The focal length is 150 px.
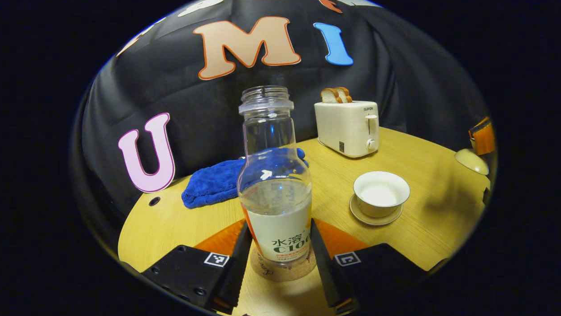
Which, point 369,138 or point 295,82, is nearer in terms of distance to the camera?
point 369,138

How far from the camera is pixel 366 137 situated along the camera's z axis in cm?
31.2

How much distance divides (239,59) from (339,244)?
514mm

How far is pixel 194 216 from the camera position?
0.240 m

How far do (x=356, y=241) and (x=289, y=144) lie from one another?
3.81 inches

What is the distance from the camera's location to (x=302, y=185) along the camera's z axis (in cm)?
9.3

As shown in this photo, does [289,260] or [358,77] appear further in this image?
[358,77]

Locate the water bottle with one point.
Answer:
[274,183]

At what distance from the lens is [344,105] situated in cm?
29.9

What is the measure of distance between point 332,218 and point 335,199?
48 mm

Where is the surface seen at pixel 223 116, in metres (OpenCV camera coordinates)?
(-0.181, -0.152, 0.414)

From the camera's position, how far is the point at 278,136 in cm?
8.8

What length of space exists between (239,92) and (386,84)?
2.039ft

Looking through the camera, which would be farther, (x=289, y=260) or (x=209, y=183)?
(x=209, y=183)

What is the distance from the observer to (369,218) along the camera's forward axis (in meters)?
0.160

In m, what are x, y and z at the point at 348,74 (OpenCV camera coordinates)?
(0.281, -0.394, 0.448)

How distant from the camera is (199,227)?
0.681 ft

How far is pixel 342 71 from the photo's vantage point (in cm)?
44.5
